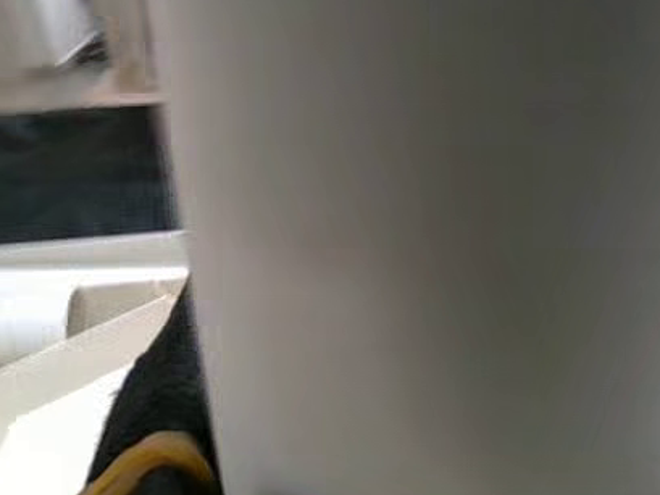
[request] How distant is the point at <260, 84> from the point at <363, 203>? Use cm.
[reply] I get 1.2 cm.
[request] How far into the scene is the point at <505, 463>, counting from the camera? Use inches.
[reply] Maybe 2.5 in.
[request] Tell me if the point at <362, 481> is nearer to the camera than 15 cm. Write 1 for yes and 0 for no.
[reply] 1
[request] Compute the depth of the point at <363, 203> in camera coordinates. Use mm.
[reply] Close to 50 mm.
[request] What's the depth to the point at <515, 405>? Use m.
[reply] The point at <515, 405> sits about 0.059 m away.
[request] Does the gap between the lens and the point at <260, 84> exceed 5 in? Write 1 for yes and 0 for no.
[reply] 0
